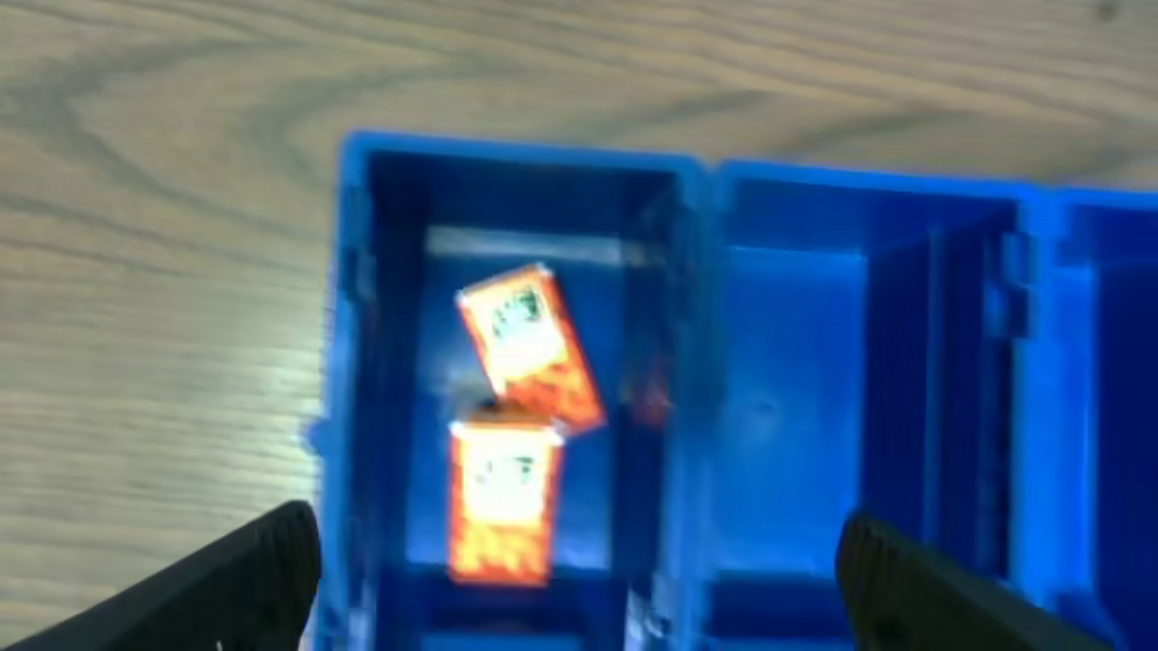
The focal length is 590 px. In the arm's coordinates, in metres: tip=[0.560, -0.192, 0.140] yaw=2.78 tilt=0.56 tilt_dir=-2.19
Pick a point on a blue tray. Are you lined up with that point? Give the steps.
Blue tray: at (835, 301)
Where the gripper would land: (537, 454)
Gap right in the image ≈ 0.124 m
Gap up in the image ≈ 0.060 m
Image right, in the arm's axes = (cos(yaw), sin(yaw)) = (cos(2.78), sin(2.78)) = (-0.935, 0.354)
Image up, in the arm's axes = (-sin(yaw), cos(yaw)) = (-0.354, -0.935)
Move = gap right · image right + gap up · image up = 0.124 · (-0.935, 0.354) + 0.060 · (-0.354, -0.935) = (-0.137, -0.012) m
Goal = tip + move = (0.560, -0.192) + (-0.137, -0.012) = (0.423, -0.204) m
Distance to move = √((-0.137)² + (-0.012)²) = 0.138 m
Lined up (within 0.02 m)? 0.138 ≥ 0.02, so no
